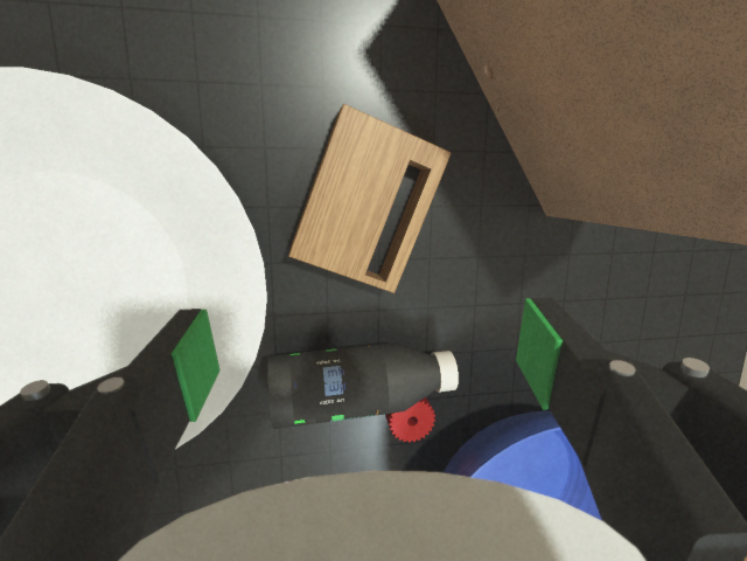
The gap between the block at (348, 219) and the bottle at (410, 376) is 4.0 cm.
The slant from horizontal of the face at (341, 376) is 37 degrees.
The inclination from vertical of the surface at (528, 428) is 10 degrees.
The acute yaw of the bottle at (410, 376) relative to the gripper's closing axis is 1 degree.
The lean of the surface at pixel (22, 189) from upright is 90 degrees.
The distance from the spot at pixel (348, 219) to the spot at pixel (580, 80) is 15.4 cm.
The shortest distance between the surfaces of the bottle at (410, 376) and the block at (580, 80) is 13.1 cm.
